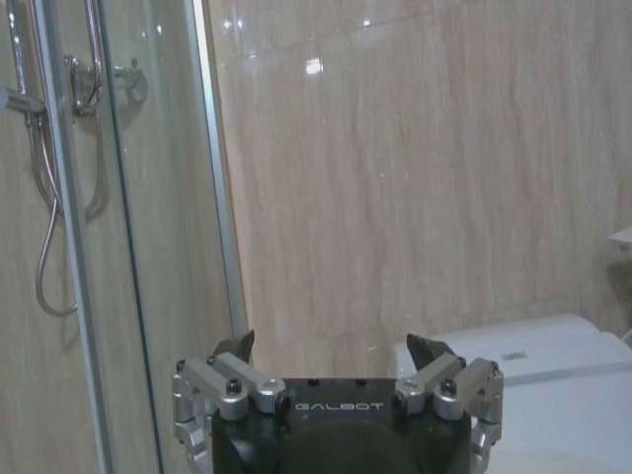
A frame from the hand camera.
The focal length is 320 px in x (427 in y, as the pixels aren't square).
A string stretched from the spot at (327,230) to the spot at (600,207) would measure 67.0 centimeters.
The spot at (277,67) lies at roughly 86.7 centimeters from the camera.
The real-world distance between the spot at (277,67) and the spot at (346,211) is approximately 34.9 centimeters.
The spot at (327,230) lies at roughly 84.6 centimeters from the camera.
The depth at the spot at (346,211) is 84.2 centimeters.
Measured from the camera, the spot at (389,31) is 83.7 centimeters away.
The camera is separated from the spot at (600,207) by 77.2 centimeters.
